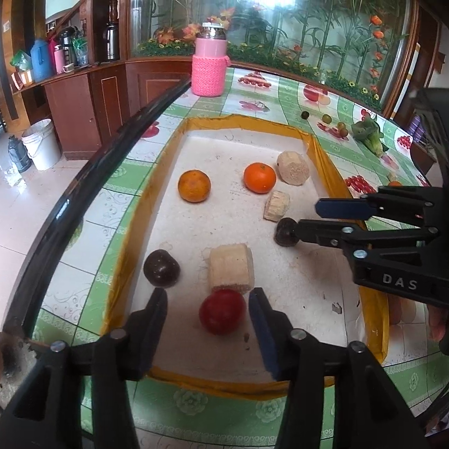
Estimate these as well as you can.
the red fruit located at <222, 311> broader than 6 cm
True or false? False.
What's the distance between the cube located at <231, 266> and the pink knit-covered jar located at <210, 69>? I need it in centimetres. Roughly 43.0 cm in a straight line.
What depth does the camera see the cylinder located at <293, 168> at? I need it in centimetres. About 22.6 cm from the camera.
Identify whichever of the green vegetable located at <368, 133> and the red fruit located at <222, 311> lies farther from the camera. The green vegetable is deeper.
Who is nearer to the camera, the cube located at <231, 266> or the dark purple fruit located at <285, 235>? Should be the cube.
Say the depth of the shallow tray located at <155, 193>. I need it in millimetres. The shallow tray located at <155, 193> sits about 185 mm away.
